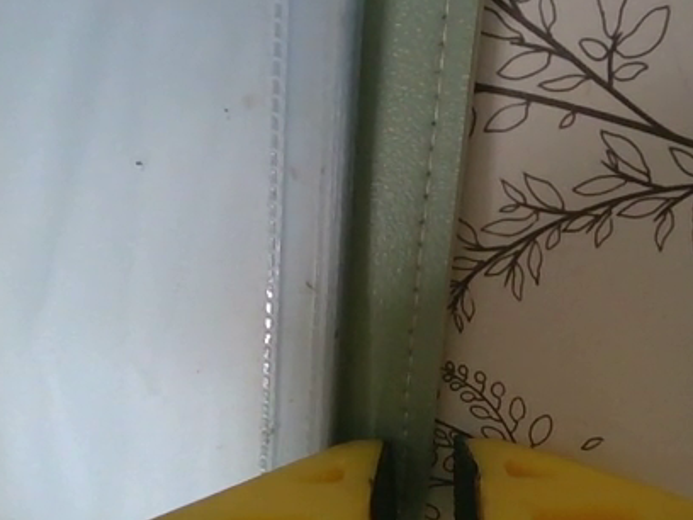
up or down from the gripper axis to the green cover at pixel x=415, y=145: up
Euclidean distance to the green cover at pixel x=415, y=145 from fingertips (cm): 5
